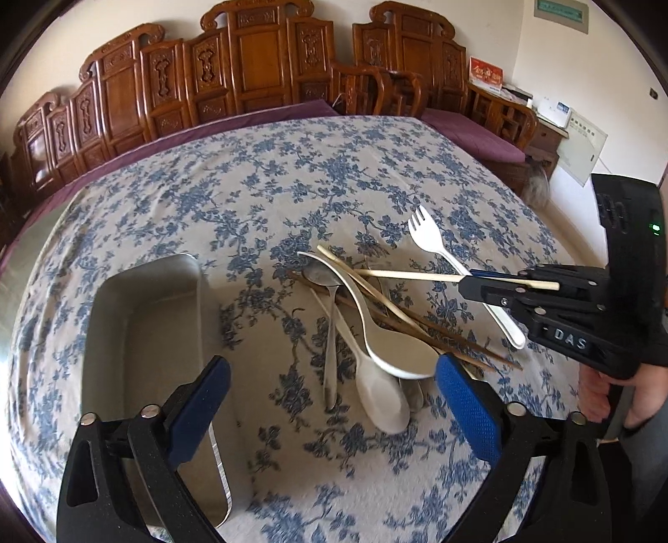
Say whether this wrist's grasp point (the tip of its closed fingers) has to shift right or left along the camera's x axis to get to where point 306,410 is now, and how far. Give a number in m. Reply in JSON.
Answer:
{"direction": "left", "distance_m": 0.020}

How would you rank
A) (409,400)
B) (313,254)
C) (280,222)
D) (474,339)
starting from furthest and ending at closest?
(280,222) → (313,254) → (474,339) → (409,400)

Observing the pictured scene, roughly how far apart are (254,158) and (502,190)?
462mm

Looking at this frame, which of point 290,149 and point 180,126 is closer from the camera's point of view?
point 290,149

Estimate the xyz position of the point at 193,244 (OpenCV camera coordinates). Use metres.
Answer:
(-0.168, -0.048, 0.273)

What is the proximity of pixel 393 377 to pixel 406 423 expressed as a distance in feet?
0.127

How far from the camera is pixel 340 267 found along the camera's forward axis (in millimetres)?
243

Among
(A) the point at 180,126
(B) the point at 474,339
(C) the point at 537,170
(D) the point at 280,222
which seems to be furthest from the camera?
(C) the point at 537,170

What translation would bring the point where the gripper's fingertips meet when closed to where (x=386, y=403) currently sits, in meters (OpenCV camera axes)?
(0.038, 0.051, 0.037)

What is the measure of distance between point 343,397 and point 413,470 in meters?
0.082

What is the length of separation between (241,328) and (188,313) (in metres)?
0.058

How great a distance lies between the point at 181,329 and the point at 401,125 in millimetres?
643

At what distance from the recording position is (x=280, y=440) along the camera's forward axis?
0.526 ft

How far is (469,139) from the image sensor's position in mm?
771

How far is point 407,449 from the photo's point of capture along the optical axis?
157 mm

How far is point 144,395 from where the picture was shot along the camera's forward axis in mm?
166

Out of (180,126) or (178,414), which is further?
(180,126)

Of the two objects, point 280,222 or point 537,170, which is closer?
point 280,222

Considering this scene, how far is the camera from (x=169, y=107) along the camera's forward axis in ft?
2.619

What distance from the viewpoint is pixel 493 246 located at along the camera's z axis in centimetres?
28.9

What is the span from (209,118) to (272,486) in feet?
4.307

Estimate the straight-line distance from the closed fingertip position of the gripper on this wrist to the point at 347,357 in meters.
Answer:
0.077

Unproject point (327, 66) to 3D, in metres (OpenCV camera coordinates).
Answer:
(-0.031, -1.030, 0.889)

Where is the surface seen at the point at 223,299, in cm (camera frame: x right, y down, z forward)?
(-10.6, 1.4, 23.1)

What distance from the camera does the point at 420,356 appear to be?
17.8cm

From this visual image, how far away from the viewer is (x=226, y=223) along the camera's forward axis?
0.297m

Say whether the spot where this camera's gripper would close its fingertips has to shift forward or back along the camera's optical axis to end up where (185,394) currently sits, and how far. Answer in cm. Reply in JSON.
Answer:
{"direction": "back", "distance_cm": 5.2}
